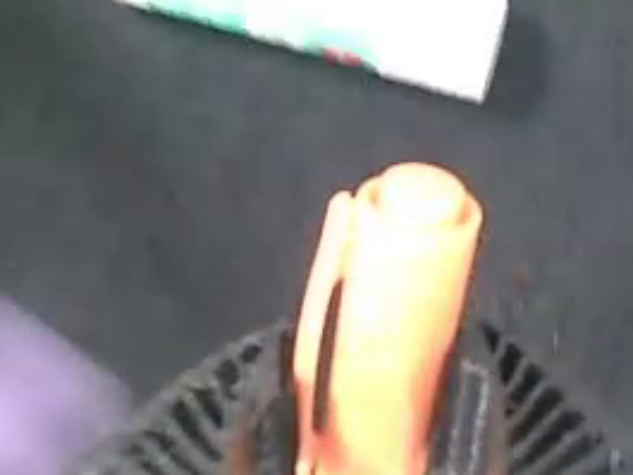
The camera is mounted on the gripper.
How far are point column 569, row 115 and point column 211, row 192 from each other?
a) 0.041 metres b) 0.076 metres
b

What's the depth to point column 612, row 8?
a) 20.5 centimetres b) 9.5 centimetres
a

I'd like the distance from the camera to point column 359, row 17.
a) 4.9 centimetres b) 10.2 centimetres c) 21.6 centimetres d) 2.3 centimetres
c

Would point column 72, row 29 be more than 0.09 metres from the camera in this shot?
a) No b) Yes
b

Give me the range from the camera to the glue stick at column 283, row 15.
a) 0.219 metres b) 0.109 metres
a

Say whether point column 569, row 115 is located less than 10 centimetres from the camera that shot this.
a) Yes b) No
b

